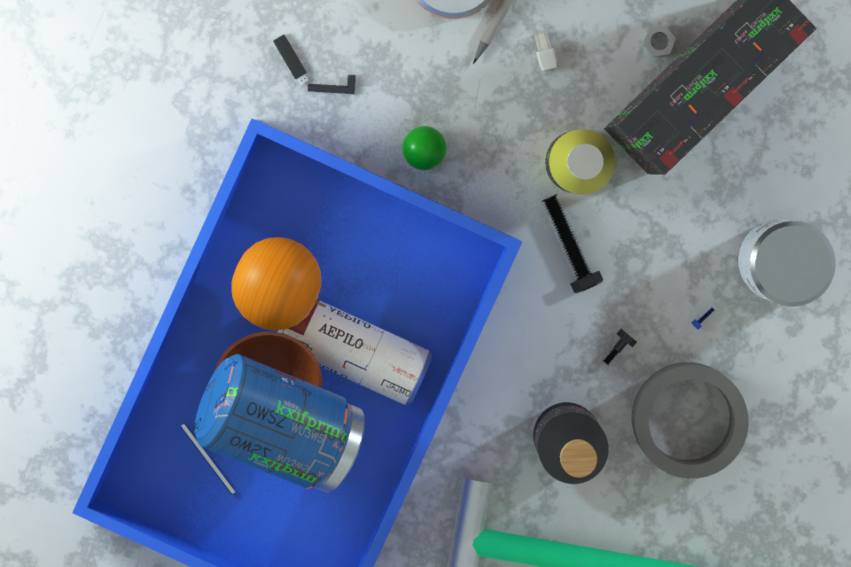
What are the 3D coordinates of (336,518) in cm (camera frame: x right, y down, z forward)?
(-8.0, 21.2, 282.6)

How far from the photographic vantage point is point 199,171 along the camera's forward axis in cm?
281.7

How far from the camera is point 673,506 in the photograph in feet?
9.280

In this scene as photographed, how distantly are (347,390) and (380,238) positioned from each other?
0.139 metres

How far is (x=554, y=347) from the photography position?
2.823 m

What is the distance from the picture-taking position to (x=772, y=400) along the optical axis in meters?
2.825

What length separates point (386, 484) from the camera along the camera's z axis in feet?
9.268

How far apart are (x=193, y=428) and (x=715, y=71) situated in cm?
58.5

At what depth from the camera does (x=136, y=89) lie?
2815 millimetres

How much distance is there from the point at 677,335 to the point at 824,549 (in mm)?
235

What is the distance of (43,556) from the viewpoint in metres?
2.830

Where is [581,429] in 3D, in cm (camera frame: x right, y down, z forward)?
(13.2, 12.3, 266.0)

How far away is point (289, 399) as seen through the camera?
2684 mm

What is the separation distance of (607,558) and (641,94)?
41.5 centimetres
